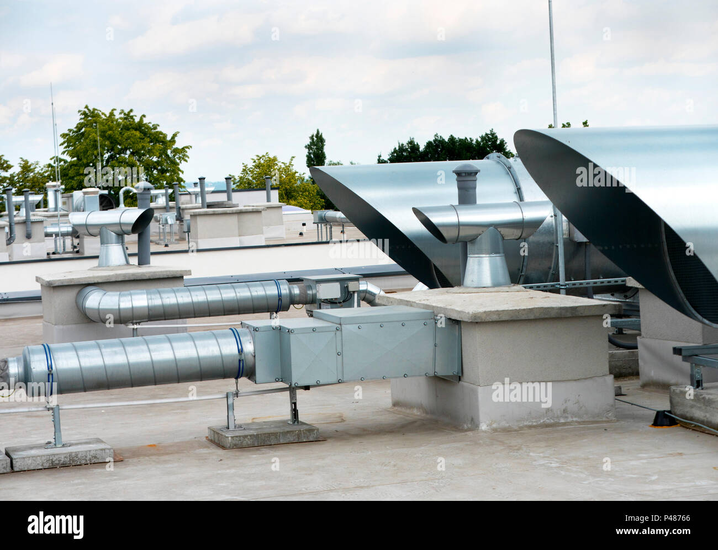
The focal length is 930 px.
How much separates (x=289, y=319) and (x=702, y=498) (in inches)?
164

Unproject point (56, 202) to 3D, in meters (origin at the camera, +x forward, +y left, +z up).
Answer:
(40.72, 13.27, 3.17)

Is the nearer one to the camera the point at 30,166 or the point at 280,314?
the point at 280,314

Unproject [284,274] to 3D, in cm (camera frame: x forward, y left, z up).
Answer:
(2328, 188, 1)

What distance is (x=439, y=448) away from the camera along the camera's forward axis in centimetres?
786

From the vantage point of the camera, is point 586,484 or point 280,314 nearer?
point 586,484

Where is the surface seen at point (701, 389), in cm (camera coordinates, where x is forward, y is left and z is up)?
(829, -306, -103)

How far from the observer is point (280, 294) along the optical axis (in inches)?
544

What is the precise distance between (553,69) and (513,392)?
419 cm

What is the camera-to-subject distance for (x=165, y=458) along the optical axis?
789cm

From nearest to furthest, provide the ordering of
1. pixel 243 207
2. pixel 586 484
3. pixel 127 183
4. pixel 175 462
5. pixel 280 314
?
pixel 586 484, pixel 175 462, pixel 280 314, pixel 243 207, pixel 127 183

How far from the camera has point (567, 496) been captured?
6.23 meters

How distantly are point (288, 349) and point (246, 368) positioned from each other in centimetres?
43

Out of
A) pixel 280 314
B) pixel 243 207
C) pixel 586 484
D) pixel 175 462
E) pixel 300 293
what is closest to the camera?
pixel 586 484

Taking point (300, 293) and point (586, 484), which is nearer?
point (586, 484)

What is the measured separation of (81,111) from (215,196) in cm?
3128

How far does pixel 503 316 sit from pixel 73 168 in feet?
224

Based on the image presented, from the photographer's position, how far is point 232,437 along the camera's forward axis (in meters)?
8.21

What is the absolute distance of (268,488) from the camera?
6.69 meters

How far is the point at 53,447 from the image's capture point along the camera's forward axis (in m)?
7.87

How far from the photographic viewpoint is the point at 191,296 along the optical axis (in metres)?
13.2

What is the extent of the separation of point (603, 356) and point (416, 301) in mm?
1859

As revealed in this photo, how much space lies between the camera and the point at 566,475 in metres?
6.78
